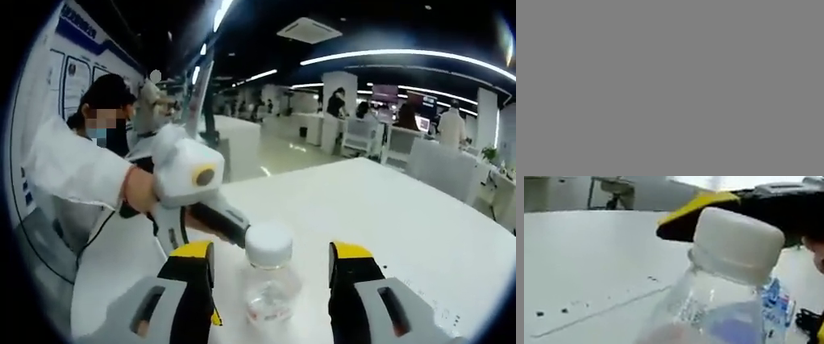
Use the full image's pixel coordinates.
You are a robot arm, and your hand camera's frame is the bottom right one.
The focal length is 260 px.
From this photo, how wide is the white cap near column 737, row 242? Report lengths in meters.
0.021 m
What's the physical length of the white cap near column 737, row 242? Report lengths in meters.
0.031 m
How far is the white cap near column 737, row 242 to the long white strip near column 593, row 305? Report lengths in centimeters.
30.0 cm
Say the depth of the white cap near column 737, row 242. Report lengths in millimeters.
81 mm
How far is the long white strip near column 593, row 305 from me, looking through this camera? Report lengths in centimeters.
34.2 cm
